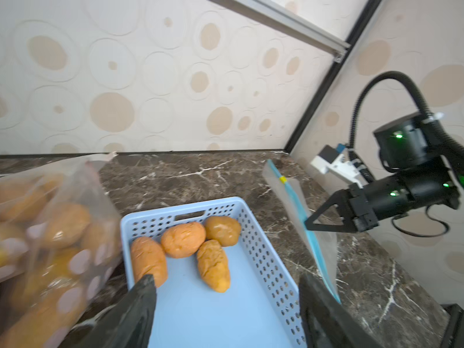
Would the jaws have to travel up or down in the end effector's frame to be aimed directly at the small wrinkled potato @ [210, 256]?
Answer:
For pointing at the small wrinkled potato @ [210, 256], the required vertical shift in gripper coordinates is down.
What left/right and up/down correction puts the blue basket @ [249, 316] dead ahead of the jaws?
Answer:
It needs 4.1 cm to the right and 29.1 cm down.
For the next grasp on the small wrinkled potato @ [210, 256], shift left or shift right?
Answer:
Left, I think.
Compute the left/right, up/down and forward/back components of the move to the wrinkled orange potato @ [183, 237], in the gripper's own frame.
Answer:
Measured from the fingertips in the end effector's frame, the wrinkled orange potato @ [183, 237] lies 8.0 cm to the left, 17.5 cm down and 21.1 cm forward.
